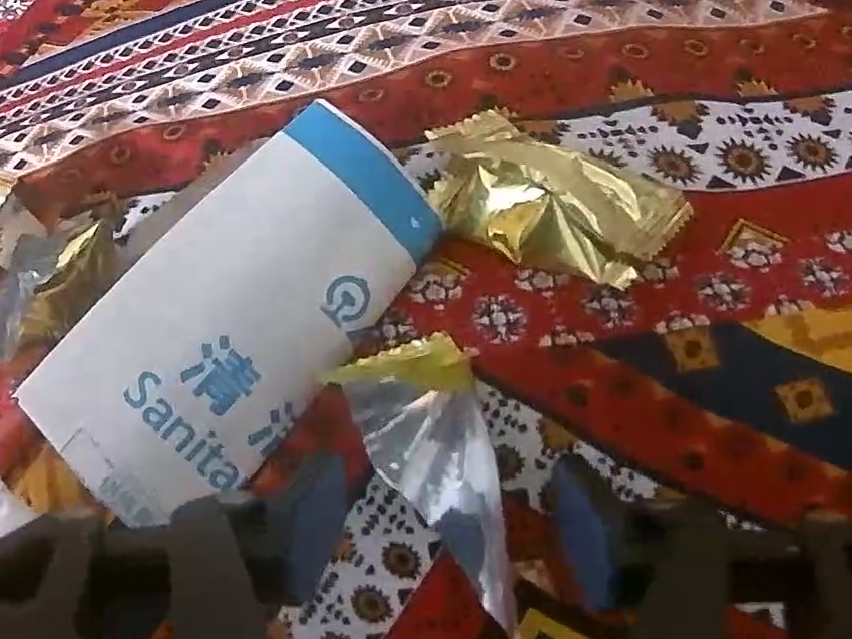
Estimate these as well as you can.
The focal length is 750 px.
The gold wrapper at <541, 205> is how far from the camera? Use cm. No need to be exact.
19 centimetres
Give your best guess for how wide the gold wrapper at <541, 205> is. Use cm. No need to be exact.
3 centimetres
